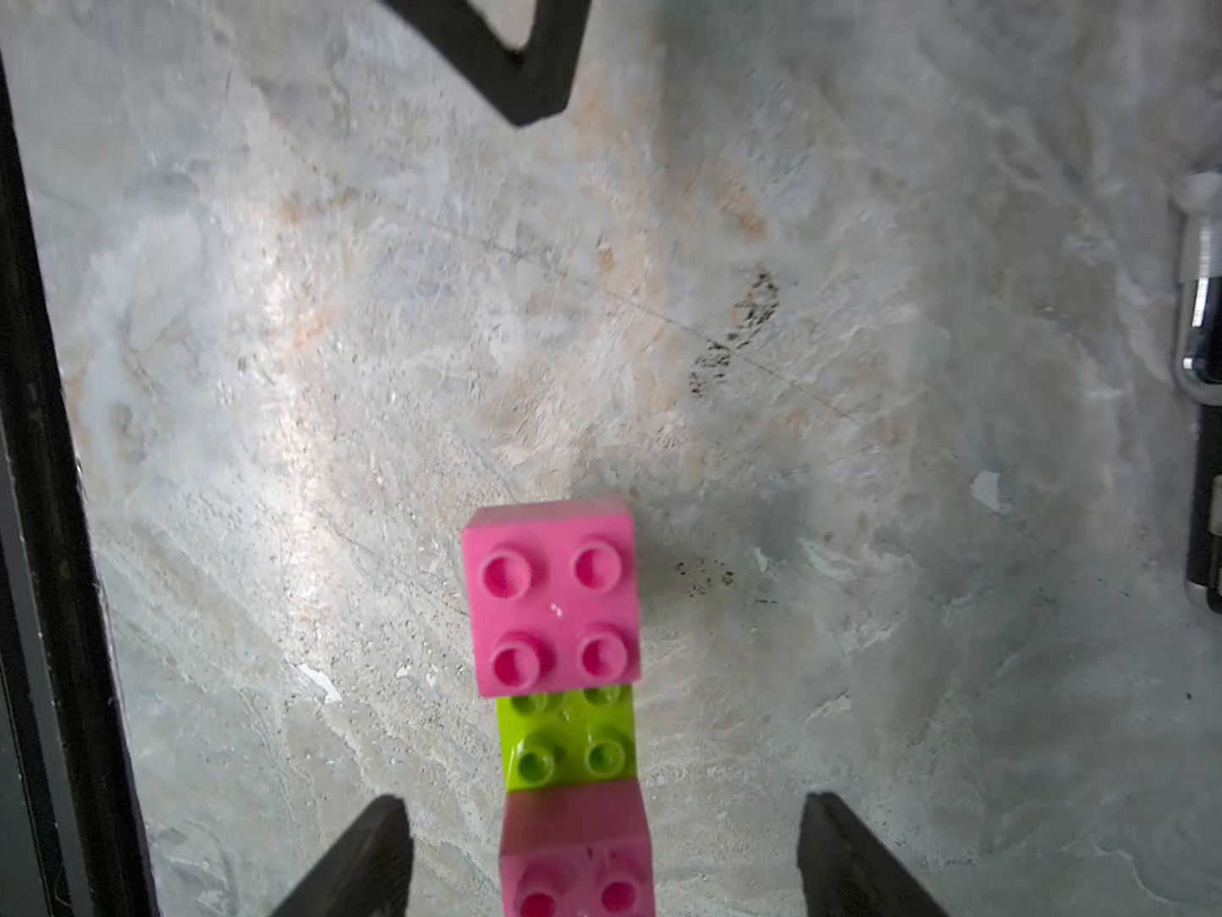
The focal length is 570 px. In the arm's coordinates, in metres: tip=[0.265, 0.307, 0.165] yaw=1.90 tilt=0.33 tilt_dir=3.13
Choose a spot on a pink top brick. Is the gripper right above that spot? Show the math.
Pink top brick: at (579, 907)
Spot straight below the gripper: (582, 716)
Offset right in the picture ≈ -0.002 m
Offset up in the picture ≈ -0.029 m
Picture right, in the arm's axes = (cos(yaw), sin(yaw)) = (cos(1.90), sin(1.90)) = (-0.323, 0.946)
Picture up, in the arm's axes = (-sin(yaw), cos(yaw)) = (-0.946, -0.323)
Move = offset right * picture right + offset up * picture up = -0.002 * (-0.323, 0.946) + (-0.029) * (-0.946, -0.323) = (0.028, 0.007) m
Goal = tip + move = (0.265, 0.307) + (0.028, 0.007) = (0.293, 0.314) m
Distance to move = sqrt(0.028^2 + 0.007^2) = 0.029 m
Lined up (within 0.02 m)? 0.029 >= 0.02, so no
